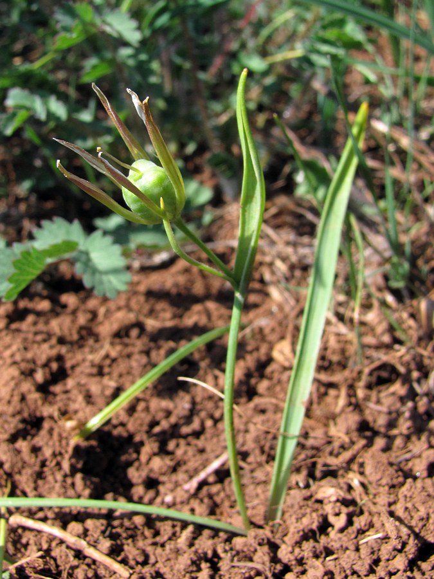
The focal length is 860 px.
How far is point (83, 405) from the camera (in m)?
0.182
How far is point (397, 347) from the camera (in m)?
0.198
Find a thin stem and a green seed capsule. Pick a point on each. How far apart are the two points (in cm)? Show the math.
Thin stem: at (229, 407), depth ~ 15.5 cm
Green seed capsule: at (151, 190), depth ~ 13.8 cm
Difference in the image plane ~ 4.0 cm
Depth difference = 15.5 - 13.8 = 1.7 cm
Distance = sqrt(difference in the image plane**2 + depth difference**2) = sqrt(4.0**2 + 1.7**2) = 4.3 cm
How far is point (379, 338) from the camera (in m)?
0.200
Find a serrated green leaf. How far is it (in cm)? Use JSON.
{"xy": [102, 265], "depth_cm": 19.2}
